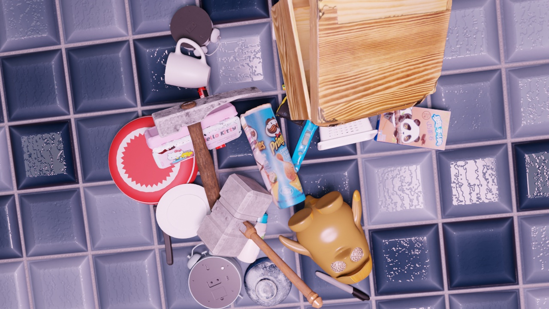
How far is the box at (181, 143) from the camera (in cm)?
85.8
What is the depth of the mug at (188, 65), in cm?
87.8
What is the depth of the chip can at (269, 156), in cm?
87.7
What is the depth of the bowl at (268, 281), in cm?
90.3
